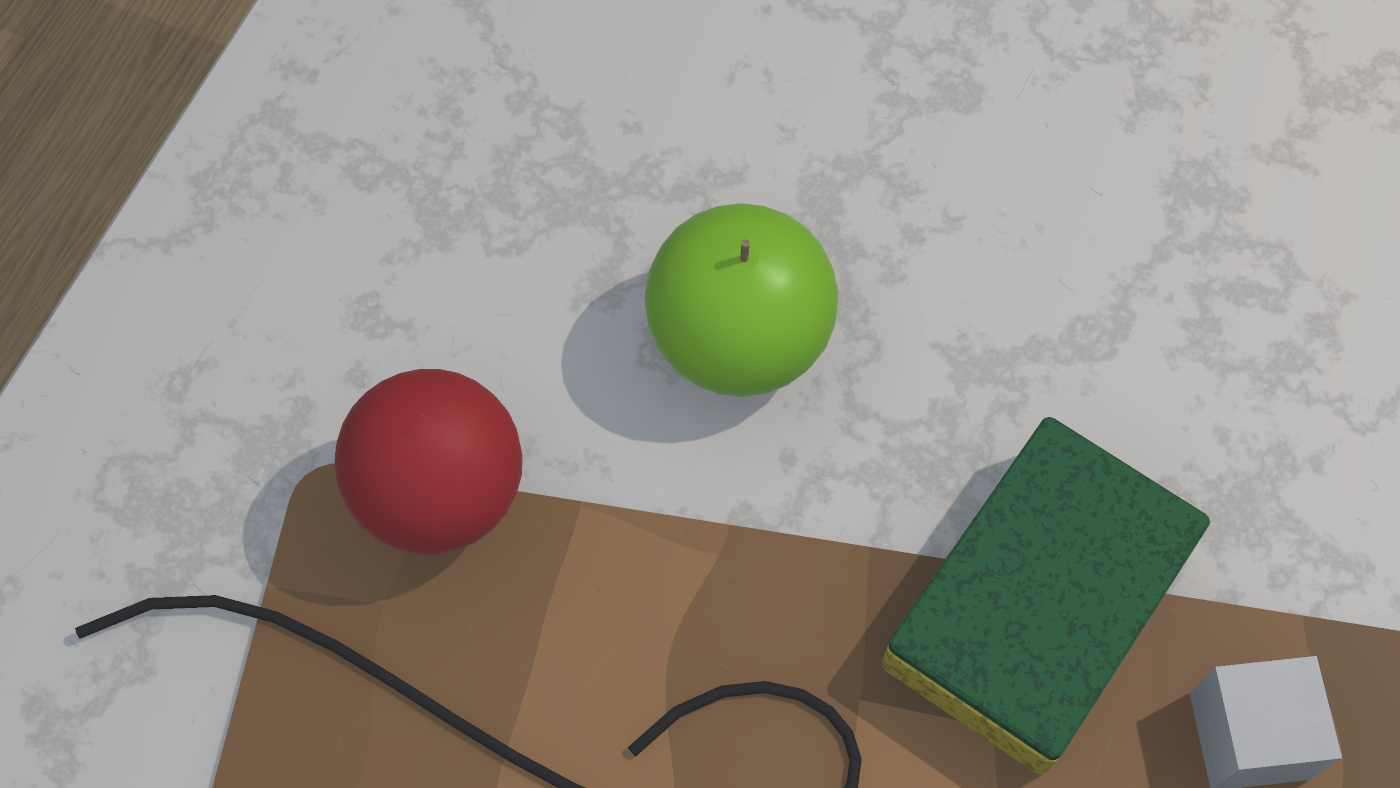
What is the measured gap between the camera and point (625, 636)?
1.890 ft

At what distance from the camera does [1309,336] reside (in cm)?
62.2

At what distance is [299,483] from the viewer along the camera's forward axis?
595 millimetres

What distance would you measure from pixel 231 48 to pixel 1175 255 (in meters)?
0.339

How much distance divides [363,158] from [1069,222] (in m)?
0.245

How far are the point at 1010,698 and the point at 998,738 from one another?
1.8 cm

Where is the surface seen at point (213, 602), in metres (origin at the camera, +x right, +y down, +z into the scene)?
(-0.150, 0.064, 0.575)

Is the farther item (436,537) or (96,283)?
(96,283)

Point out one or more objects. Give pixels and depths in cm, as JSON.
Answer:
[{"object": "sponge", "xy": [1044, 594], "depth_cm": 55.5}]

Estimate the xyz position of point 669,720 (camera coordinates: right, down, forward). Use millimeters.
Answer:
(-9, 99, 562)

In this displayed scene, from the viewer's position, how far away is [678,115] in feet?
2.145

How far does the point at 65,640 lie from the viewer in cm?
57.6

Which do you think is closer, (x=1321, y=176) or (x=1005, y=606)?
(x=1005, y=606)

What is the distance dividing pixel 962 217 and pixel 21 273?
3.890 ft

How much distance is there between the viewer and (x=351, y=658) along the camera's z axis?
1.866 feet

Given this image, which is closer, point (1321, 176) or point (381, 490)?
point (381, 490)

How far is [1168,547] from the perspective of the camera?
561 mm

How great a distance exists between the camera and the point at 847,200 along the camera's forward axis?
64.1cm
